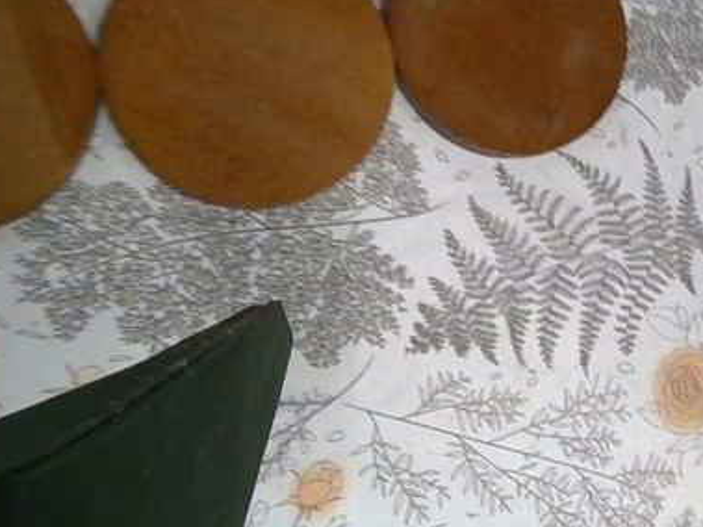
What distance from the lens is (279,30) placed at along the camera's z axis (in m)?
0.320

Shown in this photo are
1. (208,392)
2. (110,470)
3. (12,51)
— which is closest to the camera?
(110,470)

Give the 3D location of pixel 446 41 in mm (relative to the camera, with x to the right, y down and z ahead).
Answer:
(40, -93, 329)

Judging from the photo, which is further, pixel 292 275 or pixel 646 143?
pixel 646 143

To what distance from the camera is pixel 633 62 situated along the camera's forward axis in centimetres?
35.3

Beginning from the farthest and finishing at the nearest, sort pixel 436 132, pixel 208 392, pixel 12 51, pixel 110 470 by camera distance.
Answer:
pixel 436 132, pixel 12 51, pixel 208 392, pixel 110 470

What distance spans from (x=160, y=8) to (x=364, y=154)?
9.2 cm

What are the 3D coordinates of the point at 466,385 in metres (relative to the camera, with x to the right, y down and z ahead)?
(0.050, 0.052, 0.342)

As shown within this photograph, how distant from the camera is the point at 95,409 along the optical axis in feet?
0.338

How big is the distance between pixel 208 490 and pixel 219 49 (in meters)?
0.227

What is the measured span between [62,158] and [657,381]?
0.263 metres

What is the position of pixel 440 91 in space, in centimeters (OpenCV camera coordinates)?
(3.7, -7.1, 33.0)

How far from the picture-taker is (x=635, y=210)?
35.3 centimetres

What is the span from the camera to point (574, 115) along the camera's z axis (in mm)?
338

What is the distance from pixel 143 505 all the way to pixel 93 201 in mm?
235

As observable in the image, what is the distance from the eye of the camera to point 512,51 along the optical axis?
0.334 m

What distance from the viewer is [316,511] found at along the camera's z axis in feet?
1.092

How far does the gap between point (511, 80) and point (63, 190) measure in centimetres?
17.8

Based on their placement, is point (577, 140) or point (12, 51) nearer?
point (12, 51)

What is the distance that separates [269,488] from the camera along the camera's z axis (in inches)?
13.01

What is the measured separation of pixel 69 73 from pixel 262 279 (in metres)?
0.101

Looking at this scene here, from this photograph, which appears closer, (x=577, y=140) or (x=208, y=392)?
(x=208, y=392)

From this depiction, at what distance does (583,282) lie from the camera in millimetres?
350
